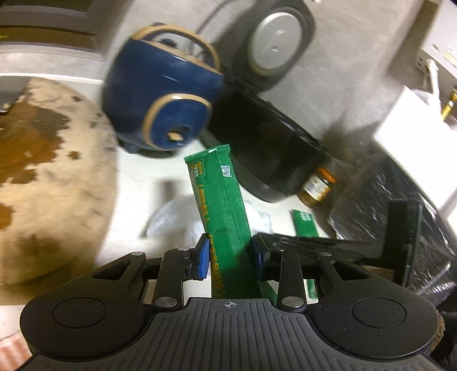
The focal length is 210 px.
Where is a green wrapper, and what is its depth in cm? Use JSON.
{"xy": [221, 205], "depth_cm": 13.8}
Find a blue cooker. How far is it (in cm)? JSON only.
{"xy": [163, 94], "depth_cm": 26.8}
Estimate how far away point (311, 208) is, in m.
0.599
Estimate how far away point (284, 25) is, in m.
0.433
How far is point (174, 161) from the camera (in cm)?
39.6
